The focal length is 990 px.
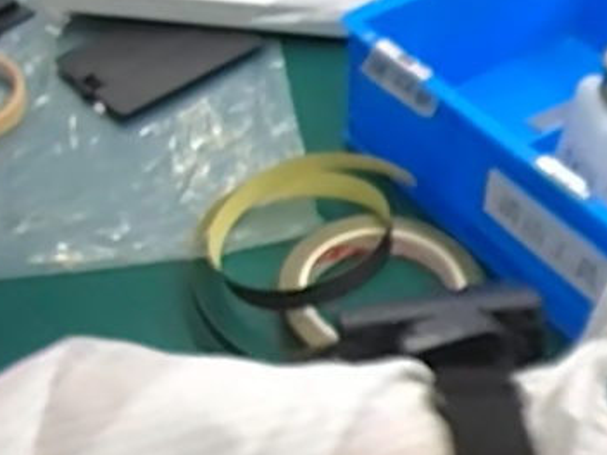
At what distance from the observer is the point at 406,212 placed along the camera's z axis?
0.540 meters

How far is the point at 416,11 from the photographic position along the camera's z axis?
0.572 meters

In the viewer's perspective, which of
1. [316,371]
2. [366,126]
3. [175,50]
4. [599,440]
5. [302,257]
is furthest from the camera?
[175,50]

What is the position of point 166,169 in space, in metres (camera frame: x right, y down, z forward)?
(-0.081, -0.034, 0.580)

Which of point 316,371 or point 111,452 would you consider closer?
point 111,452

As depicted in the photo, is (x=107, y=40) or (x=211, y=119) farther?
(x=107, y=40)

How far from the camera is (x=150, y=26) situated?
2.249ft

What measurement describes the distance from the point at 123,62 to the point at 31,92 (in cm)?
6.6

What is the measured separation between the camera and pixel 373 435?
0.942 feet

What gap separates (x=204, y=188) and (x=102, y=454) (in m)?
0.307

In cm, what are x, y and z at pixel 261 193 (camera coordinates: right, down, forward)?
(-2.4, -1.9, 55.6)

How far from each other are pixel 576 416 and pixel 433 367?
2.16 inches

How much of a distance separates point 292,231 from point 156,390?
25.9cm

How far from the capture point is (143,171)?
22.95 inches

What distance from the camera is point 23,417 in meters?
0.278

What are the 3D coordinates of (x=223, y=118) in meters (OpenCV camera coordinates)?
(-0.050, -0.068, 0.615)

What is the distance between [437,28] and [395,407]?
34.4 centimetres

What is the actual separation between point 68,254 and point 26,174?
0.075 m

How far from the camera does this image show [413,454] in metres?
0.286

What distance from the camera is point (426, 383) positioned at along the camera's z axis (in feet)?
1.019

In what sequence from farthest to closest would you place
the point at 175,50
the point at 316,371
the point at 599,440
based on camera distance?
the point at 175,50
the point at 316,371
the point at 599,440

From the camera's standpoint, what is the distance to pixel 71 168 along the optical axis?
0.582 metres

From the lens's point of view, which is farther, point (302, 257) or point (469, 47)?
point (469, 47)
